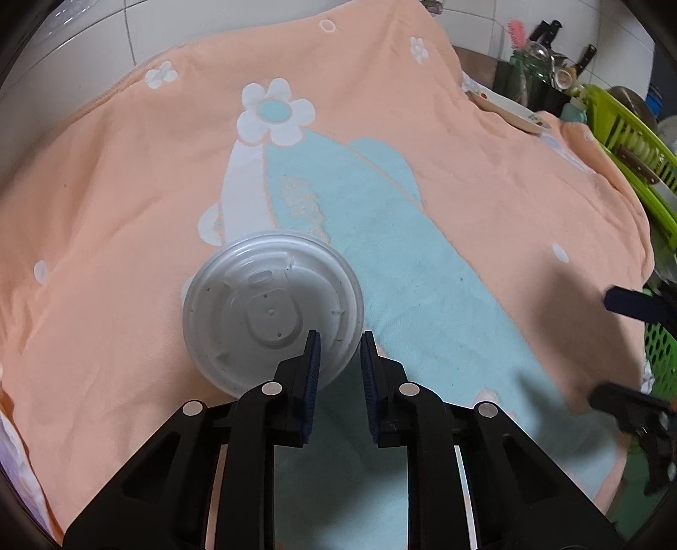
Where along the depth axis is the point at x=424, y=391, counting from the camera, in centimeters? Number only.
8
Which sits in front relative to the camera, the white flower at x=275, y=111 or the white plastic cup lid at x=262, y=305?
white plastic cup lid
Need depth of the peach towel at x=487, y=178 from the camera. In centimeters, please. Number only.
22
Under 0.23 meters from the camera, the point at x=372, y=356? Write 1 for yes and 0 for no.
1
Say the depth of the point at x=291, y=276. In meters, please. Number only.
0.15
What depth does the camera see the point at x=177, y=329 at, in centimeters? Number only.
13
